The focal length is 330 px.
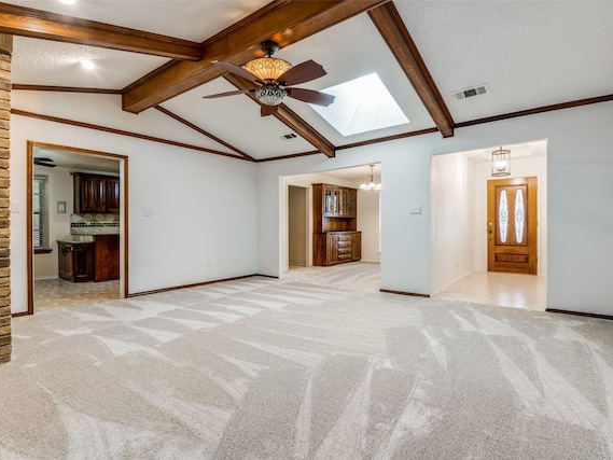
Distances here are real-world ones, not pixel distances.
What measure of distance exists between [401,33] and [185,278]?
4.86 m

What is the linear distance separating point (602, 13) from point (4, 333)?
5450 mm

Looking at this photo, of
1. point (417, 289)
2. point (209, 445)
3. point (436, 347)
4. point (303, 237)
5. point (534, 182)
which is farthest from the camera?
point (303, 237)

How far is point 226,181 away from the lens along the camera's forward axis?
6540 millimetres

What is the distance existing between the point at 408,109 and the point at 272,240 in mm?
3723

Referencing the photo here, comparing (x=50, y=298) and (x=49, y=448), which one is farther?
(x=50, y=298)

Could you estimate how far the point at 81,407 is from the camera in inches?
82.2

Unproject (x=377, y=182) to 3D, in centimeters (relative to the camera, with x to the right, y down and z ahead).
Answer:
(202, -134, 936)

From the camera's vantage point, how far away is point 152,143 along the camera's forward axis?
5.41 metres

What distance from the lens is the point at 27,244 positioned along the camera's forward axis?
165 inches

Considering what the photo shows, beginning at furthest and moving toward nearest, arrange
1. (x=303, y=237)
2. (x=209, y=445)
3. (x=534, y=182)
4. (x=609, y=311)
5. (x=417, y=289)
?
(x=303, y=237) → (x=534, y=182) → (x=417, y=289) → (x=609, y=311) → (x=209, y=445)

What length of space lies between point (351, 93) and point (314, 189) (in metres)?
4.05

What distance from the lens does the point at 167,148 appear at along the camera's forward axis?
5.61m

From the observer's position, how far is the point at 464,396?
2096mm

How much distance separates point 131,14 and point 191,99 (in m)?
2.04

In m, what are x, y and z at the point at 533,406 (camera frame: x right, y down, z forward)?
(1.38, 1.07, 1.97)

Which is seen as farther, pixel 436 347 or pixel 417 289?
pixel 417 289

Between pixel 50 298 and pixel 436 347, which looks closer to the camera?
pixel 436 347

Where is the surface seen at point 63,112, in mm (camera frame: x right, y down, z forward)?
(-3142, -1521, 4477)

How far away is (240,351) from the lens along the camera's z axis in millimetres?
2931

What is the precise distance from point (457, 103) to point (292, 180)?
4.75m

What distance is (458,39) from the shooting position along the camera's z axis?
121 inches

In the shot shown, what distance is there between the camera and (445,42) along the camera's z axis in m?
3.14
